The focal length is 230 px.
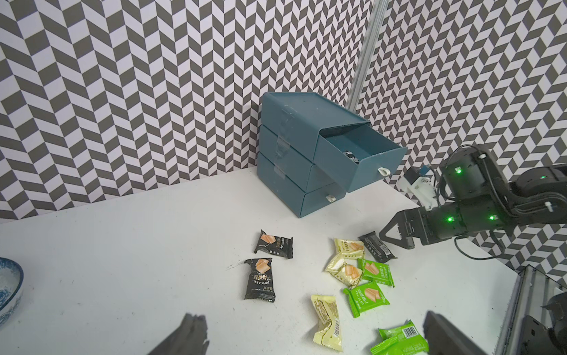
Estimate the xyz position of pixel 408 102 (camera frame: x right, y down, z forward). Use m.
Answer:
(0.426, -0.238, 0.755)

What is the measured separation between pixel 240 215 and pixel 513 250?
0.77m

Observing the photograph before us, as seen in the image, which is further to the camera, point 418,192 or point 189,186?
point 189,186

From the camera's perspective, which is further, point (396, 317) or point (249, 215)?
point (249, 215)

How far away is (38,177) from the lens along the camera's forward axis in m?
0.45

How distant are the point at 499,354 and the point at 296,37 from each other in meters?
0.80

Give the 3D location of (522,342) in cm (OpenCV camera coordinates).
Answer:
(43.8, 28.3, 37.1)

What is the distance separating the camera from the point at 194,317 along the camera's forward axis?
90 millimetres

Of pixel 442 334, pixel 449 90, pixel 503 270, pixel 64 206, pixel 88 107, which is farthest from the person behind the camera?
pixel 449 90

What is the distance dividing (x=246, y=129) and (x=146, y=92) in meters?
0.26

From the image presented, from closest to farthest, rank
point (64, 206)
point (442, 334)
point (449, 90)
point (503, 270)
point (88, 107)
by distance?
1. point (442, 334)
2. point (88, 107)
3. point (64, 206)
4. point (503, 270)
5. point (449, 90)

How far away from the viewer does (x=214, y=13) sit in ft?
1.63

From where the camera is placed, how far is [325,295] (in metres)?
0.42

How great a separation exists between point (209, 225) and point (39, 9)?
1.318ft

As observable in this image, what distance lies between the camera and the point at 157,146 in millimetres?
546

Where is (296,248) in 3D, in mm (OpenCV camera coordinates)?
(31, 149, 504)

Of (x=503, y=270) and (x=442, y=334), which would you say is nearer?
(x=442, y=334)

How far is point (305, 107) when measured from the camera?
1.784 ft

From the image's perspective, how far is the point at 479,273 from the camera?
0.53 m

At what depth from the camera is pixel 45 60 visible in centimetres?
38.7

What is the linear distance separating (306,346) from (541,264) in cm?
68.7

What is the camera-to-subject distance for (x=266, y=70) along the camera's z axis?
632 millimetres

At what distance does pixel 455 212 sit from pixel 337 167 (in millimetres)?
214
